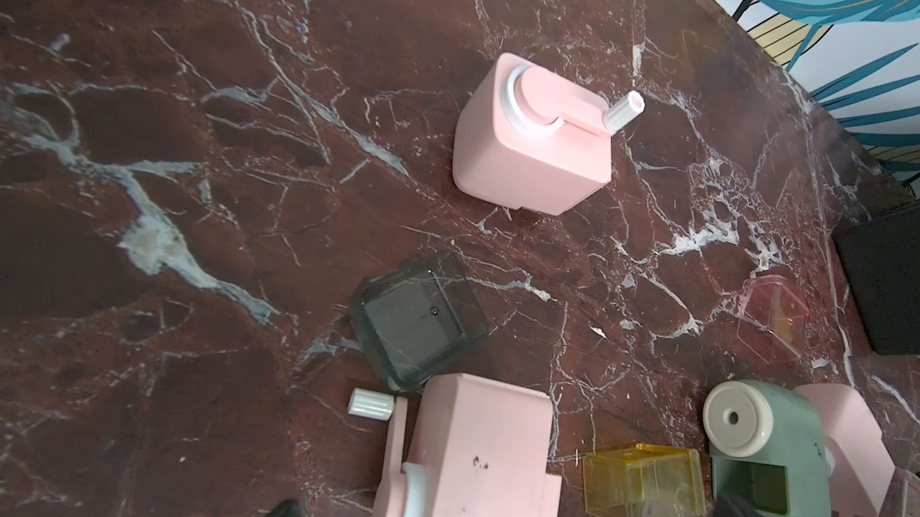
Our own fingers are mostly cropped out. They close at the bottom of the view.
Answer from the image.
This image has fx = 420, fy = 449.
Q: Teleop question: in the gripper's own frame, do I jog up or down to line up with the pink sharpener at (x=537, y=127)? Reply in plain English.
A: For pointing at the pink sharpener at (x=537, y=127), the required vertical shift in the gripper frame is up.
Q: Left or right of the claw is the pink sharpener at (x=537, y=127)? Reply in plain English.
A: With the gripper as reference, the pink sharpener at (x=537, y=127) sits to the right.
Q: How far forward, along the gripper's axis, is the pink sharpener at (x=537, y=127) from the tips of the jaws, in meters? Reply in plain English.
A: Along the tool axis, the pink sharpener at (x=537, y=127) sits beyond the tool tip by 0.157 meters.
